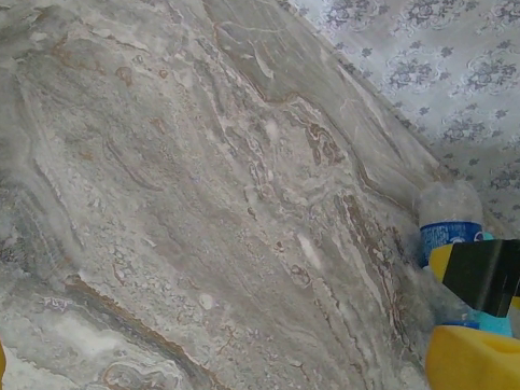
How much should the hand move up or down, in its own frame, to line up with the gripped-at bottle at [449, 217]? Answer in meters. Down 0.124m
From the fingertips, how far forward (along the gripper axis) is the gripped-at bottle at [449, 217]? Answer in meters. 0.290m
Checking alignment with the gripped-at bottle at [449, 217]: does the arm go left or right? Right
